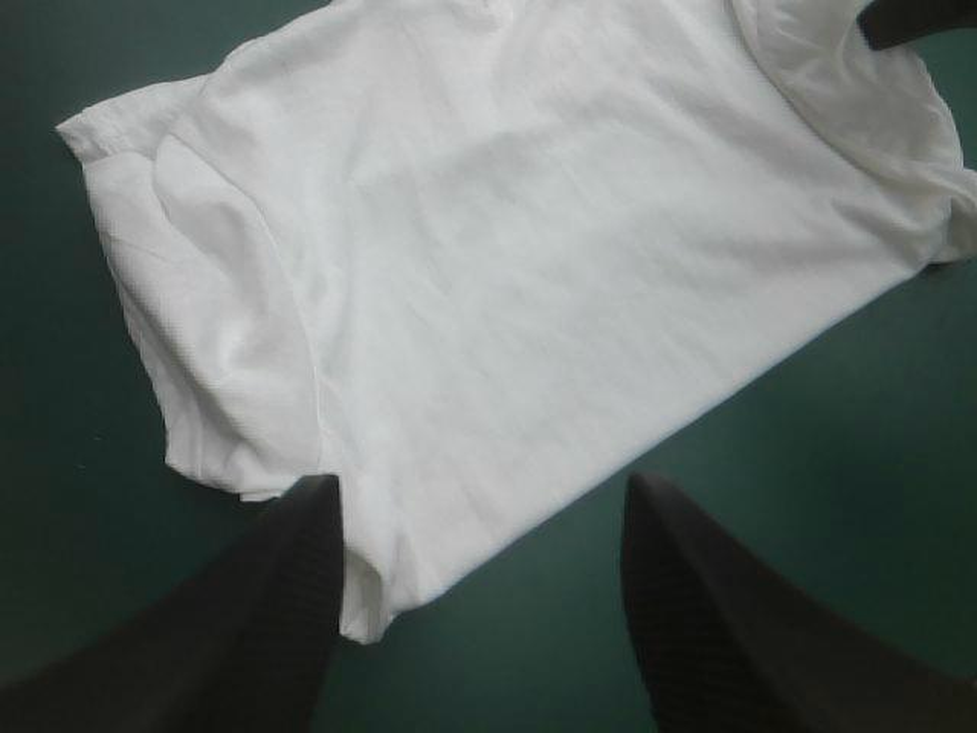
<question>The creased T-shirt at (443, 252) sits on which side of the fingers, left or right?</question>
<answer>Left, judging by the image.</answer>
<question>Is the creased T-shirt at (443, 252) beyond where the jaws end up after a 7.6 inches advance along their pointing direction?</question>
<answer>yes</answer>
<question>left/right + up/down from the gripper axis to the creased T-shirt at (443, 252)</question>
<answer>Shift 0.7 inches to the left and 1.1 inches down.</answer>
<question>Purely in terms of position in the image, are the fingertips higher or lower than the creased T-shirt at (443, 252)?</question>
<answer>In the image, the fingertips appear lower than the creased T-shirt at (443, 252).</answer>
